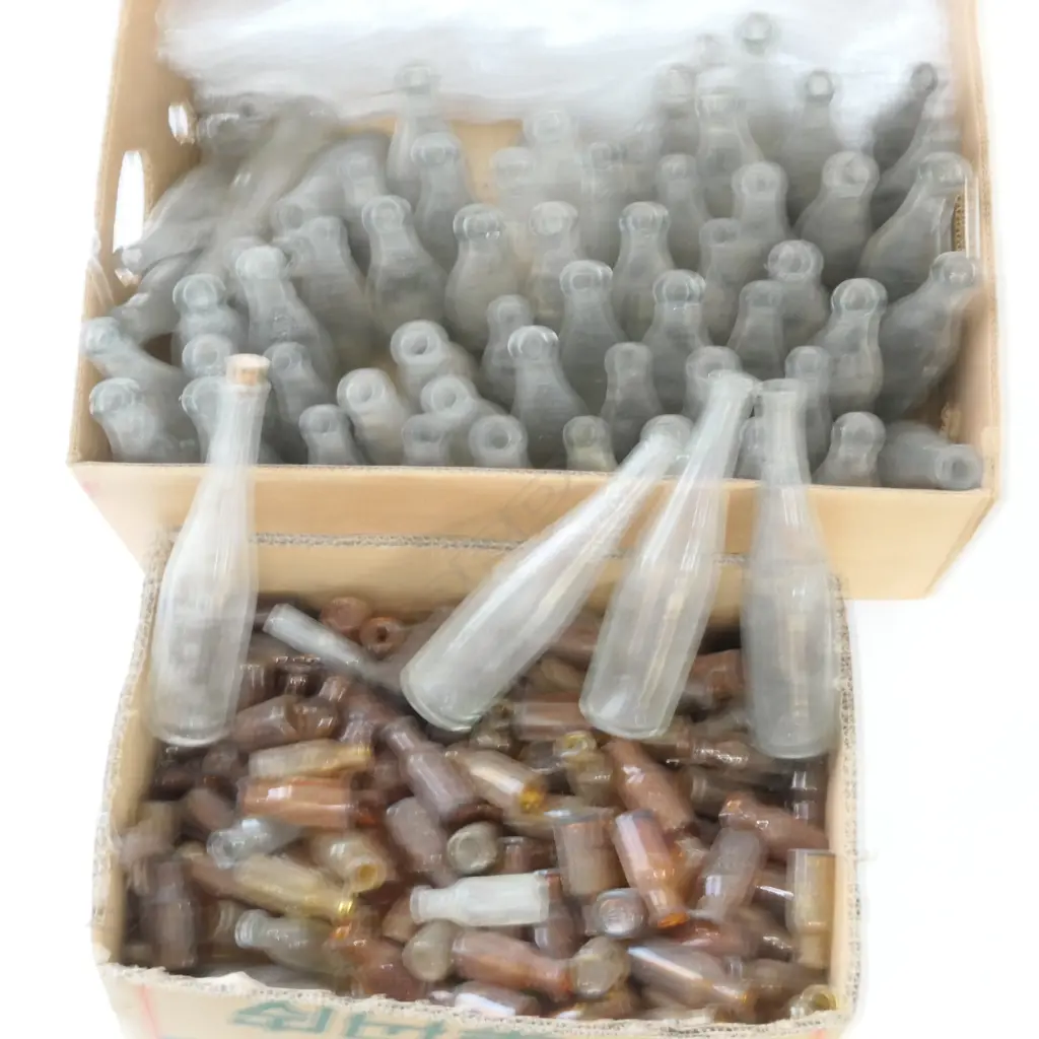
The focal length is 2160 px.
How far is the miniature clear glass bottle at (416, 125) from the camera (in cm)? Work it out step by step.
Edge pixels: (427, 66), (410, 203)
Real span ≈ 7.7 cm
Span in pixels = sqrt((427 - 410)^2 + (203 - 66)^2) = 138 px
Depth = focal length * real span / span in pixels = 2160 * 7.7 / 138 = 120.5 cm
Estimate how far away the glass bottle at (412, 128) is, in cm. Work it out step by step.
Edge pixels: (426, 66), (410, 203)
Real span ≈ 7.7 cm
Span in pixels = sqrt((426 - 410)^2 + (203 - 66)^2) = 138 px
Depth = focal length * real span / span in pixels = 2160 * 7.7 / 138 = 120.5 cm
